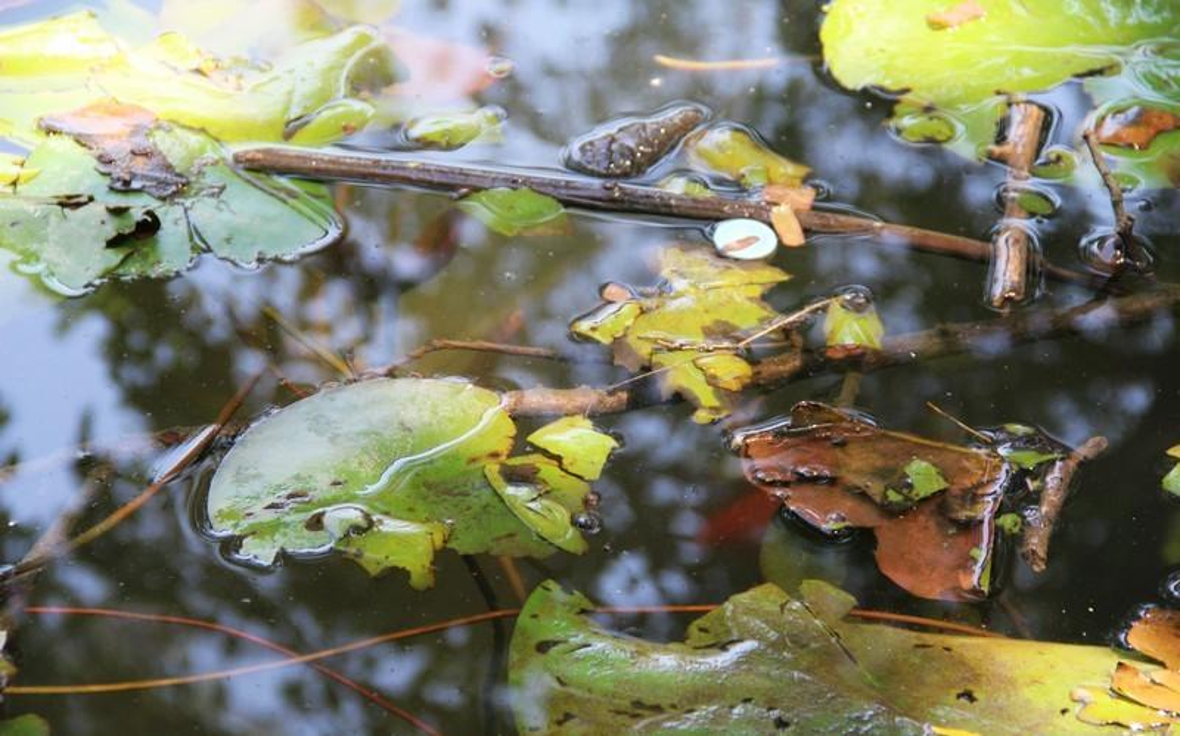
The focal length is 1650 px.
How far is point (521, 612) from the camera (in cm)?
62.0
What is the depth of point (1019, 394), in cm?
70.3
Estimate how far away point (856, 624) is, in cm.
62.1
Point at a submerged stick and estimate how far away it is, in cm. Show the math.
Pixel: (605, 195)
Edges: (239, 154), (1095, 283)
Size in pixels = sqrt((1095 - 239)^2 + (283 - 154)^2) = 866 px
Actual size ≈ 41.8 cm
Depth = focal length * actual size / size in pixels = 1650 * 41.8 / 866 = 79.6 cm
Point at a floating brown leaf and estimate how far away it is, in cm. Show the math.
Pixel: (885, 493)
Edges: (738, 434), (991, 543)
Size in pixels = sqrt((991 - 738)^2 + (543 - 434)^2) = 275 px
Actual size ≈ 11.0 cm
Depth = focal length * actual size / size in pixels = 1650 * 11.0 / 275 = 66.0 cm
